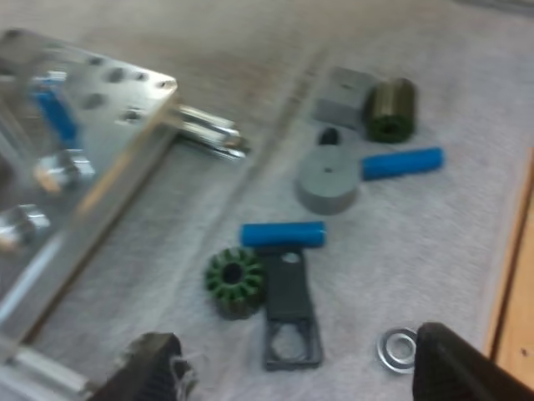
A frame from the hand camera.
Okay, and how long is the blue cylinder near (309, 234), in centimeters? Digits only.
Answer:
6.3
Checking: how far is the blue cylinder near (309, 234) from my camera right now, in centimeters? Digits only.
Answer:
38.1
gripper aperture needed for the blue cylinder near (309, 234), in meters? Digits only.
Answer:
0.016
